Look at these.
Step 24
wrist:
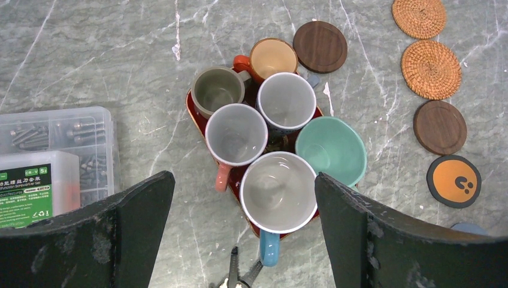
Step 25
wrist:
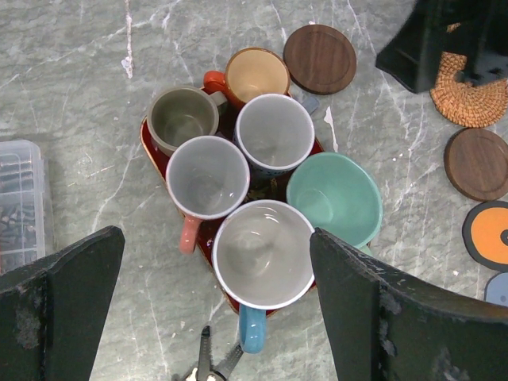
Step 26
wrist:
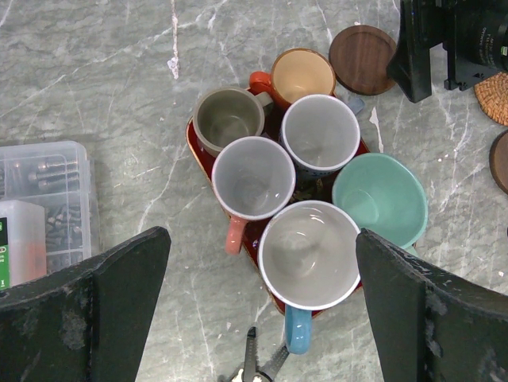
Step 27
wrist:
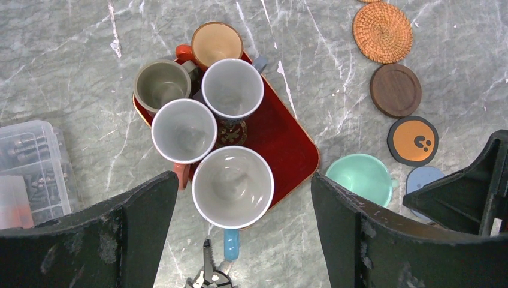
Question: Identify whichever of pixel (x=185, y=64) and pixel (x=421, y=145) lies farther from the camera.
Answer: pixel (x=421, y=145)

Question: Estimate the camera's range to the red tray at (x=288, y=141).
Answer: 38.0 centimeters

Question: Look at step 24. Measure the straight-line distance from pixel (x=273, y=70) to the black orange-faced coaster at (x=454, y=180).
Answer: 33.2 centimeters

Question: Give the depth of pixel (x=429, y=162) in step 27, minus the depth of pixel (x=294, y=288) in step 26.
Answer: 12.2 centimeters

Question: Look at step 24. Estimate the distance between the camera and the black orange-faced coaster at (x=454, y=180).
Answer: 40.0 centimeters

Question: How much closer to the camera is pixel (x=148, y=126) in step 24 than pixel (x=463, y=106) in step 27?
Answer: 7.5 centimeters

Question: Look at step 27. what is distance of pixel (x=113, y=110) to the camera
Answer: 35.1 centimeters

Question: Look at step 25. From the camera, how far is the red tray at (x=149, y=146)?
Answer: 34.3 centimeters

